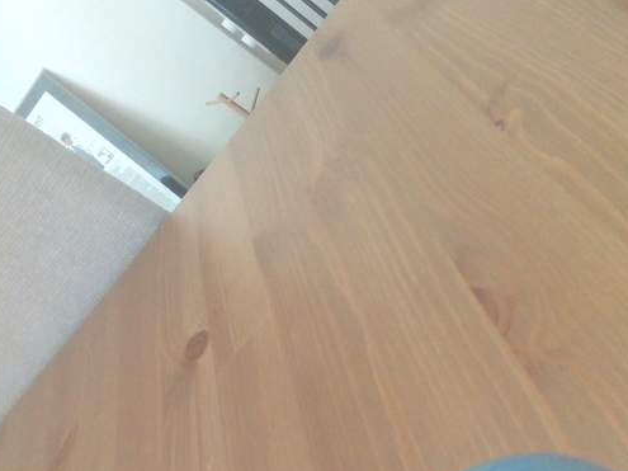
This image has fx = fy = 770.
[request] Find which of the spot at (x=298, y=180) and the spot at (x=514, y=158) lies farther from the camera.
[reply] Comparing the spot at (x=514, y=158) and the spot at (x=298, y=180), the more distant object is the spot at (x=298, y=180).
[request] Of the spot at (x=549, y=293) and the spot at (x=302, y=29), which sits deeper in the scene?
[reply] Depth comparison of the spot at (x=549, y=293) and the spot at (x=302, y=29): the farther is the spot at (x=302, y=29).
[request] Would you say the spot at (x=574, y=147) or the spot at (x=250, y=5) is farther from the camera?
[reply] Between the spot at (x=250, y=5) and the spot at (x=574, y=147), the one that lies farther from the camera is the spot at (x=250, y=5).
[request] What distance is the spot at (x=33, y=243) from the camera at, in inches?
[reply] The spot at (x=33, y=243) appears at a camera distance of 23.8 in.
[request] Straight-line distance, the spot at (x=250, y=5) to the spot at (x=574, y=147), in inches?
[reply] The real-world distance between the spot at (x=250, y=5) and the spot at (x=574, y=147) is approximately 59.1 in.
